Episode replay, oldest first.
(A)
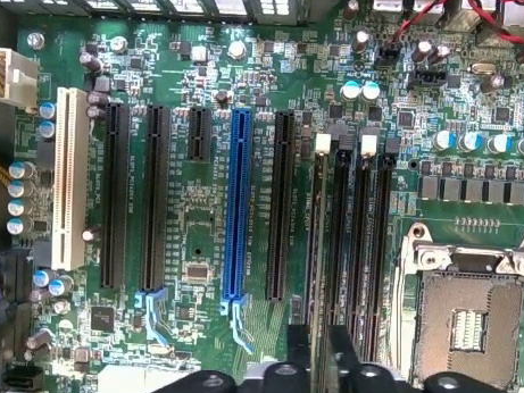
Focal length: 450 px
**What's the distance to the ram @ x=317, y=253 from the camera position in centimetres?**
Somewhere near 21.7 centimeters.

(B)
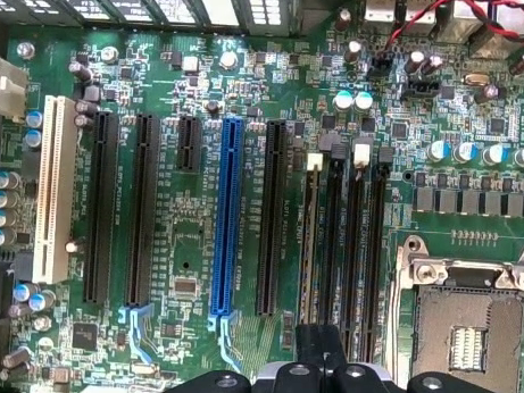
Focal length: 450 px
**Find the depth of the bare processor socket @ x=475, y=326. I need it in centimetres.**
The bare processor socket @ x=475, y=326 sits about 20.1 centimeters away.

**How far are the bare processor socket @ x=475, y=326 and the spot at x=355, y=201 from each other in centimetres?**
Around 8.1 centimeters.

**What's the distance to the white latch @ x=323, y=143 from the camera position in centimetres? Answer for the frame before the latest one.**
It's roughly 19.8 centimeters from the lens.

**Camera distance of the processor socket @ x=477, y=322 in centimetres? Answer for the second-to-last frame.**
That's 21.1 centimeters.

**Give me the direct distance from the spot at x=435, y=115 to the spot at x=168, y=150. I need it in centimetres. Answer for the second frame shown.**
Estimated: 12.9 centimeters.

